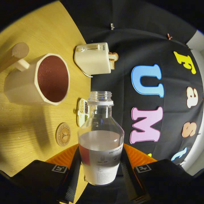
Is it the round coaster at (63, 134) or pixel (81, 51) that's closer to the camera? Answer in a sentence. Between the round coaster at (63, 134) and pixel (81, 51), the one more in the foreground is the round coaster at (63, 134).
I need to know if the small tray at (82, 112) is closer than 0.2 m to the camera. Nope.
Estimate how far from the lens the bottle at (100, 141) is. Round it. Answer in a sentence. The range from the camera to the bottle at (100, 141) is 0.09 m.
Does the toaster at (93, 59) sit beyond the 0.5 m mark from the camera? Nope.
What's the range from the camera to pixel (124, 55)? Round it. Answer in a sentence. From the viewpoint of this photo, pixel (124, 55) is 0.76 m away.
